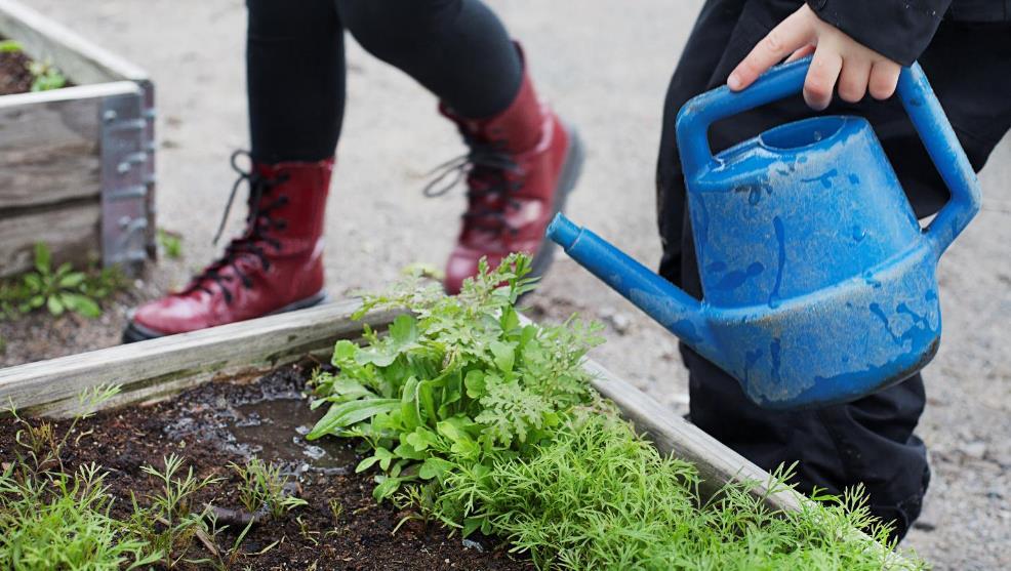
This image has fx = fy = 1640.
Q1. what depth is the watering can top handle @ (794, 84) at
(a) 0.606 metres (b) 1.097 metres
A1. b

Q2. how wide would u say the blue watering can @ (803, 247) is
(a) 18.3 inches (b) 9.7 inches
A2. b

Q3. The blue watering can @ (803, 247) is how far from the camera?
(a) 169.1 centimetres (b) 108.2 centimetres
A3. b

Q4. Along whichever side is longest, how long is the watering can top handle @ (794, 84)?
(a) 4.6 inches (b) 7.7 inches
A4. b

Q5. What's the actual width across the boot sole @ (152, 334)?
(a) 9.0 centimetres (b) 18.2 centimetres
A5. a

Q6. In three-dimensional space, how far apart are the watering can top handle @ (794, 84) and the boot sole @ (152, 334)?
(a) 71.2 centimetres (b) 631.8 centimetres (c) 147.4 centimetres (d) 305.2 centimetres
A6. a

